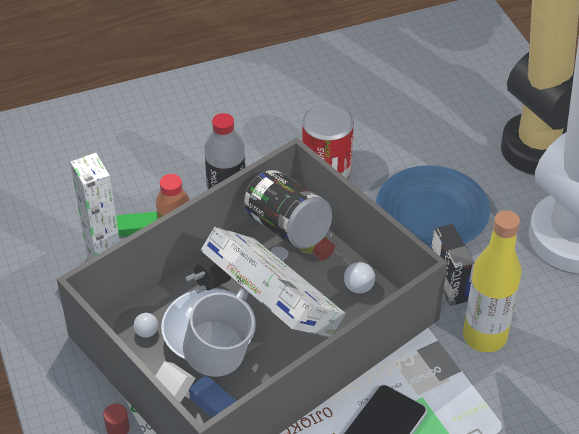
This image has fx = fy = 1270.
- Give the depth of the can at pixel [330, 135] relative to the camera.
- 1.8 metres
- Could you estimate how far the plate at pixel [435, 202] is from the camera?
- 1.9 metres
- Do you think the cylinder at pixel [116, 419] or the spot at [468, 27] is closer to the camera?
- the cylinder at pixel [116, 419]
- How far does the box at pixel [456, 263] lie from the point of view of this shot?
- 1.7 metres
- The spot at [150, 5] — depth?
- 3.6 metres
